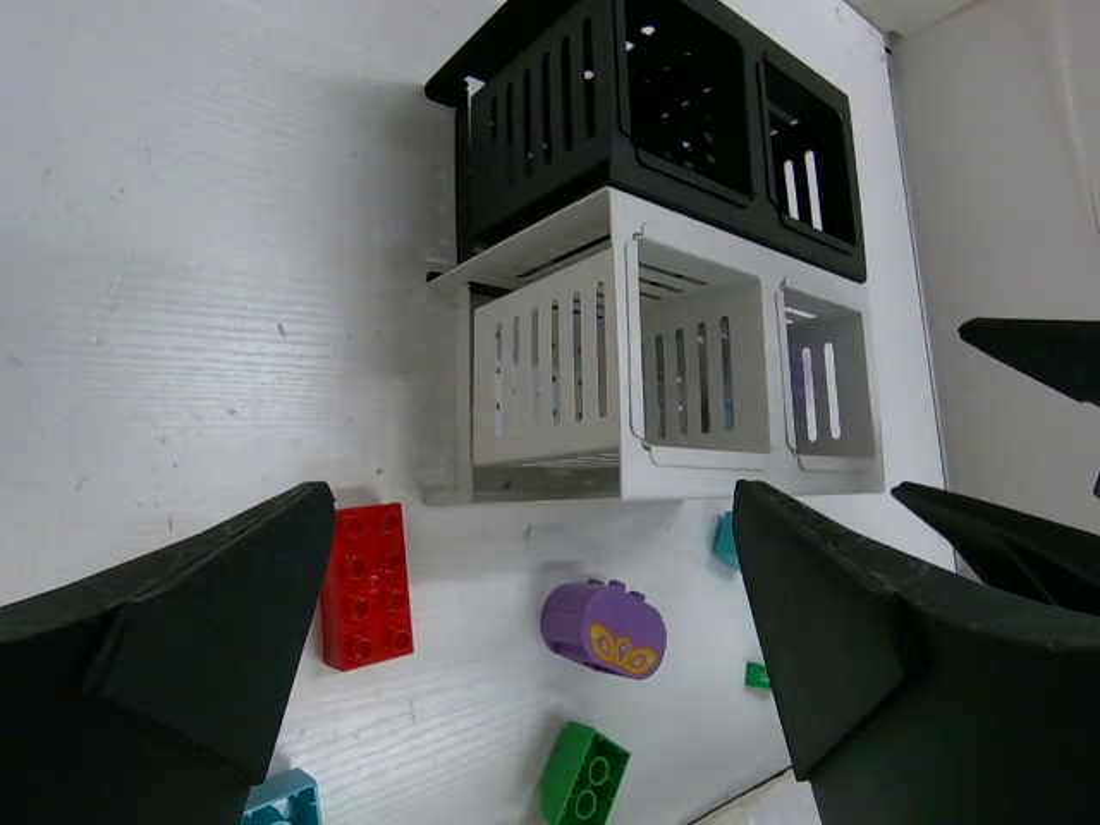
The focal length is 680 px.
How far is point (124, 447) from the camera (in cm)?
23.9
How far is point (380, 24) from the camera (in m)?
0.331
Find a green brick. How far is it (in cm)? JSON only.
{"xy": [586, 765], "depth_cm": 33.0}
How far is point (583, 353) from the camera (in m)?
0.244
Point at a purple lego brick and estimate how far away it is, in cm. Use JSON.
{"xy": [602, 626], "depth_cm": 33.2}
